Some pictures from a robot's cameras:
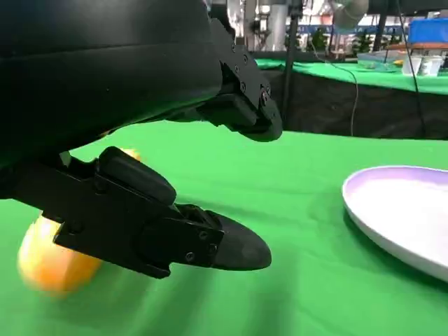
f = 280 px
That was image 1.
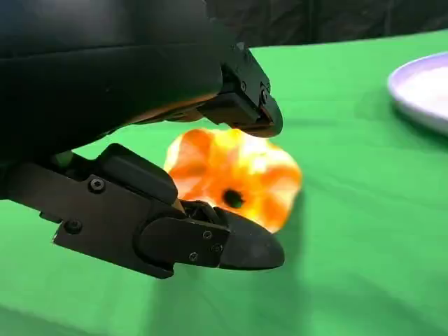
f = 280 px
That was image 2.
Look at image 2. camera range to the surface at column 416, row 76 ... 31.5 cm
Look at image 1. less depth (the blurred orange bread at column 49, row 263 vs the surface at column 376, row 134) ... The blurred orange bread at column 49, row 263
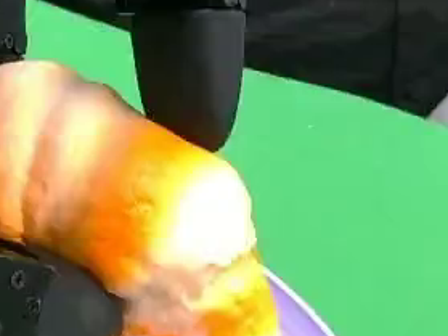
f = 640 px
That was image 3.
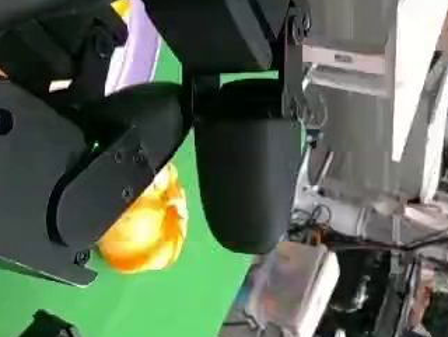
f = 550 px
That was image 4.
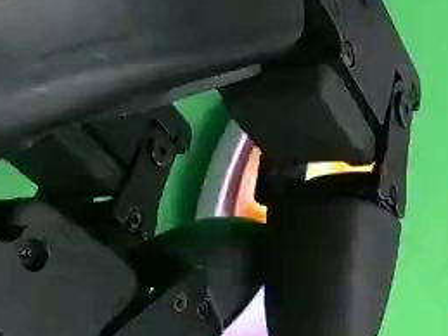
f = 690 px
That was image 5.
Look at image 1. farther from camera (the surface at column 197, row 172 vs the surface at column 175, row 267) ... The surface at column 197, row 172
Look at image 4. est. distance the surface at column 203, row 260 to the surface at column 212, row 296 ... 6.9 cm
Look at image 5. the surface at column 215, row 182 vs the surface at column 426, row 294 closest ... The surface at column 215, row 182
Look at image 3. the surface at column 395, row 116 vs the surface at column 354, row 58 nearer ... The surface at column 395, row 116
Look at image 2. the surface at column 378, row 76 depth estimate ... 36.9 cm
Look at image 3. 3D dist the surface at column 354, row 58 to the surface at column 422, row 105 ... 13.4 cm
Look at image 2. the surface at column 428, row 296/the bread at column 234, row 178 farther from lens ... The bread at column 234, row 178
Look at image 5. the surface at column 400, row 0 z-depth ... 46.3 cm
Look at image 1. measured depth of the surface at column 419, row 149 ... 47.9 cm
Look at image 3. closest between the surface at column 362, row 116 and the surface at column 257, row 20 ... The surface at column 362, row 116
